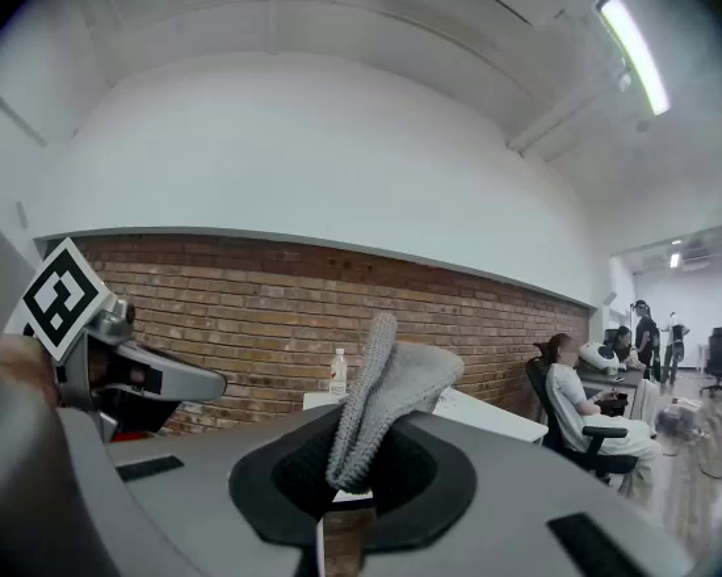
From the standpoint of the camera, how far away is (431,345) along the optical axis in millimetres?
1033

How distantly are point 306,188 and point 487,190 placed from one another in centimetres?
120.1

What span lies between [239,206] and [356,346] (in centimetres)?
83.1

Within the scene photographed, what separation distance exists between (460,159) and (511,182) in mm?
563

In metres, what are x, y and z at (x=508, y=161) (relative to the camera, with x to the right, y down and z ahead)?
(1.303, -1.153, 1.380)

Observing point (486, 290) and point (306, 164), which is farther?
point (486, 290)

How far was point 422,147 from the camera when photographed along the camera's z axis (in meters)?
1.089

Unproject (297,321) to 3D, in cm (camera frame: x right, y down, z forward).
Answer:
(-29.4, 15.2, 87.9)

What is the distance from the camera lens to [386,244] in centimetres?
89.9

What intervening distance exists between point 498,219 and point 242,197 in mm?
1493

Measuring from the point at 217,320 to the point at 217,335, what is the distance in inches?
2.62

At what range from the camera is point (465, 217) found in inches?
42.22

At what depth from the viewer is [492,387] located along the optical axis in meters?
1.108

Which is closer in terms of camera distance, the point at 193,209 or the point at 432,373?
the point at 432,373

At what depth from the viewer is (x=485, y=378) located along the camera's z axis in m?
1.100

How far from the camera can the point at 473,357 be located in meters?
1.098

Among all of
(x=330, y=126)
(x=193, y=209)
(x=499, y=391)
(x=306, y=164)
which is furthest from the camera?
(x=499, y=391)

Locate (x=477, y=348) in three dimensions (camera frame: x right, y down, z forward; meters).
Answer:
(0.740, 0.369, 1.117)

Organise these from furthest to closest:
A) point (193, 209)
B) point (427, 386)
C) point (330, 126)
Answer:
point (330, 126) > point (193, 209) > point (427, 386)

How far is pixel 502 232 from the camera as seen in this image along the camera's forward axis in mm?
1149

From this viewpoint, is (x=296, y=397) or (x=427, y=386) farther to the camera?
(x=296, y=397)

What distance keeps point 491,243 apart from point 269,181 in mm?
1267

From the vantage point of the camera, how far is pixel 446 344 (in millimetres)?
1060
